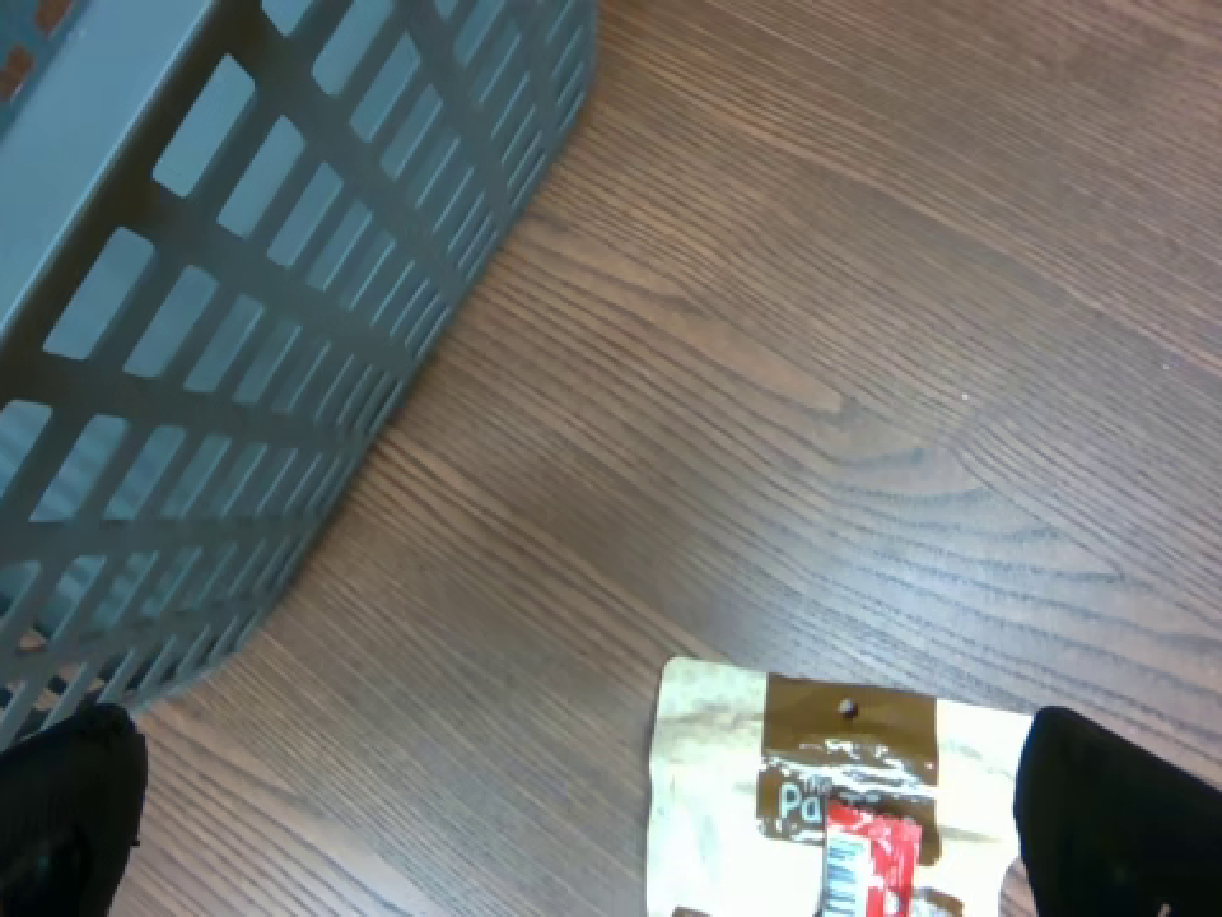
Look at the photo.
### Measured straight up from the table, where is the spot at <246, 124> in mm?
232 millimeters

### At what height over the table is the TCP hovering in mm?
274 millimeters

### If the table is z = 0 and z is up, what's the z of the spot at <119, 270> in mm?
237 millimeters

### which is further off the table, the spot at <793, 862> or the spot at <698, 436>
the spot at <793, 862>

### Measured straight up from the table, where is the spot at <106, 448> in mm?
208 millimeters

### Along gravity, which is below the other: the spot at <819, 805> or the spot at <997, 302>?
the spot at <997, 302>

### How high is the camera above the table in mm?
371 millimeters

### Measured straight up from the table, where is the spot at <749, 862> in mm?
26 millimeters

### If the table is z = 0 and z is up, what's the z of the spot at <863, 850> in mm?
35 millimeters

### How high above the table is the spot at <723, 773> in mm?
22 millimeters

